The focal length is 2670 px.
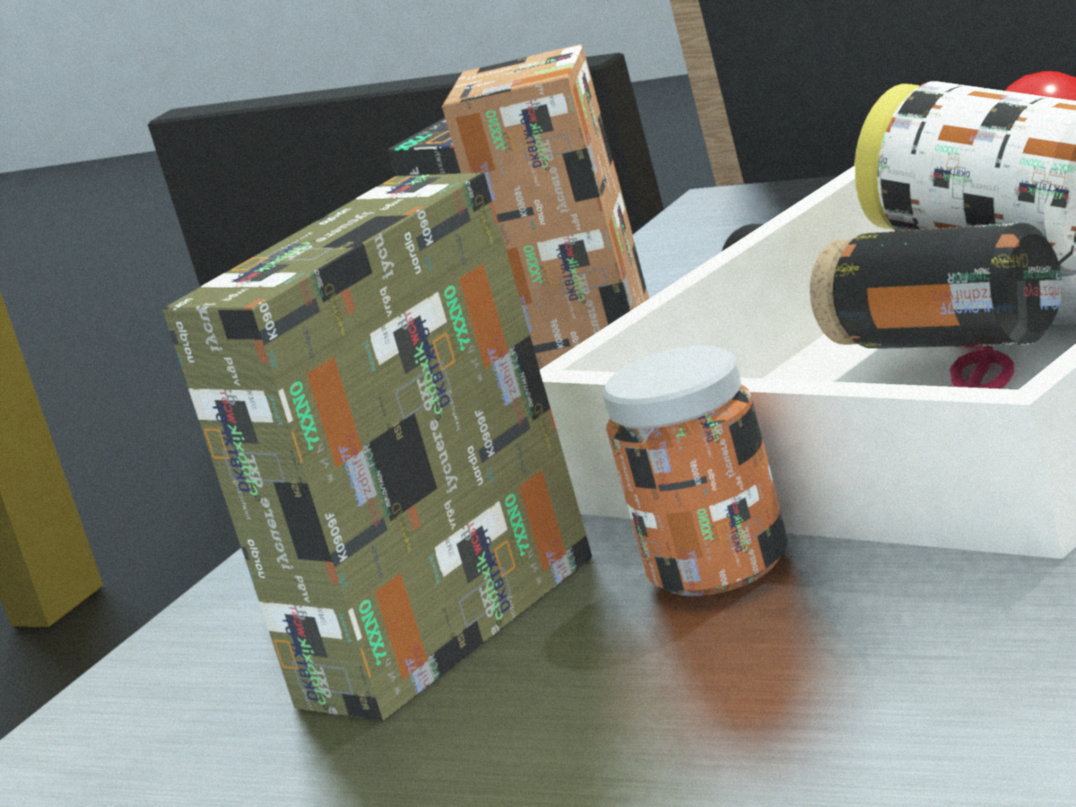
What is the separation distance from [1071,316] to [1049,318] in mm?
49

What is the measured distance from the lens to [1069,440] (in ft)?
3.863

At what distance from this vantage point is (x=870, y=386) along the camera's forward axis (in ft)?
4.011

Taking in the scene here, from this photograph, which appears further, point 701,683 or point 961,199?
point 961,199

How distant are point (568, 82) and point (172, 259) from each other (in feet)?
10.833

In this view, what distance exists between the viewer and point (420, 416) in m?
1.219

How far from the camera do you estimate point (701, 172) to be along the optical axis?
4273mm

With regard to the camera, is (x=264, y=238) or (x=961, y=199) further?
(x=264, y=238)

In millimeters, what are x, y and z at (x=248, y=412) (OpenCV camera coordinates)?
(-127, 4, 1169)

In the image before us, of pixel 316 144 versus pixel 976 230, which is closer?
pixel 976 230

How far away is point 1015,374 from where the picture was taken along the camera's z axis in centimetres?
138.5

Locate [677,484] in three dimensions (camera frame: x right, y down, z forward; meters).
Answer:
(0.064, 0.037, 1.214)

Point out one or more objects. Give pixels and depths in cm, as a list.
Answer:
- jar (969,161): 137.1 cm

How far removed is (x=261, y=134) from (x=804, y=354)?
2.258m

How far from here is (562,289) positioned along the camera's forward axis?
1451 mm

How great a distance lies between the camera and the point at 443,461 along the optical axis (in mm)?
1231

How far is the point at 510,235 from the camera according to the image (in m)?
1.443

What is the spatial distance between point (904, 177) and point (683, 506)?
0.274m
